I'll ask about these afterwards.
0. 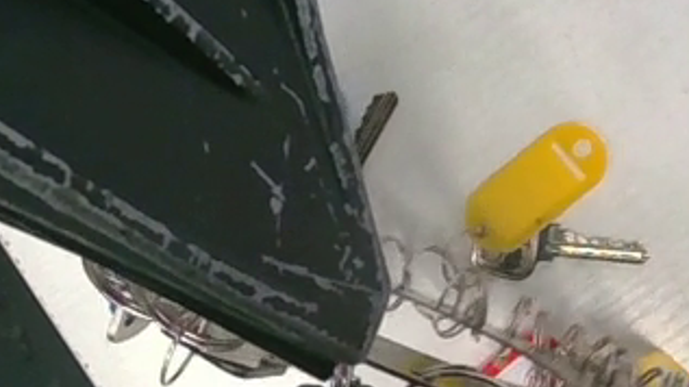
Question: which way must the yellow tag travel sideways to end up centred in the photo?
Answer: left

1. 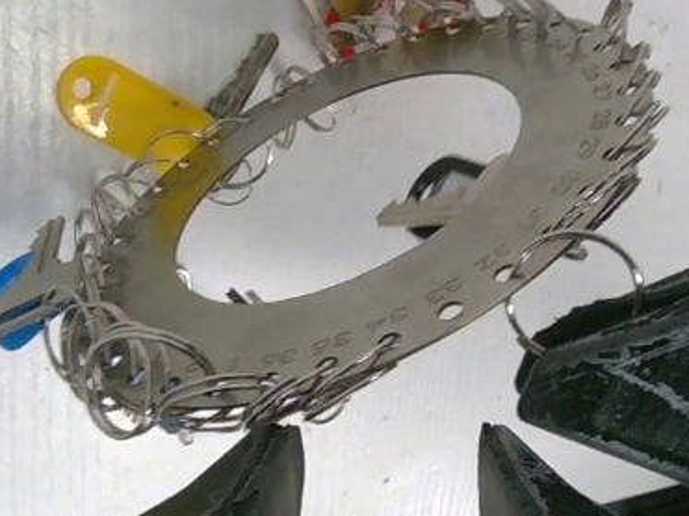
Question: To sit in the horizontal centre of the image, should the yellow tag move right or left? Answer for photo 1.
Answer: right

